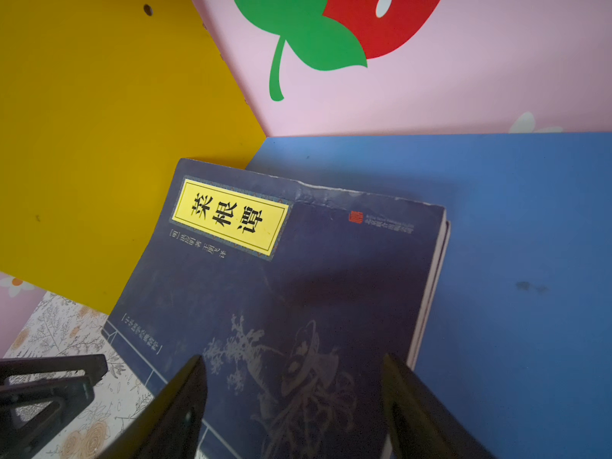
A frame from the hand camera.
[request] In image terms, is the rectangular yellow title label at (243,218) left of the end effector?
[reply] yes
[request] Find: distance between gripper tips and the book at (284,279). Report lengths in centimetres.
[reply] 4.3
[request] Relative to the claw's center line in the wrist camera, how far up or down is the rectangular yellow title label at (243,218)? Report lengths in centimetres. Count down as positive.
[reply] -2.0
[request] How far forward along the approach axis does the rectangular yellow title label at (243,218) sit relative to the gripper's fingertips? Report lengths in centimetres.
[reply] 7.8
